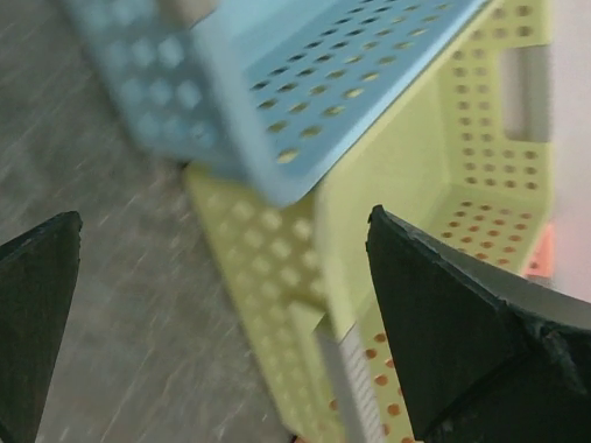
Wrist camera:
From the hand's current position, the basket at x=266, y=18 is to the right.
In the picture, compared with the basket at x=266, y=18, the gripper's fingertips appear lower.
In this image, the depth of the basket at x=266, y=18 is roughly 256 millimetres.
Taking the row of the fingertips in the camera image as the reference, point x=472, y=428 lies below it.
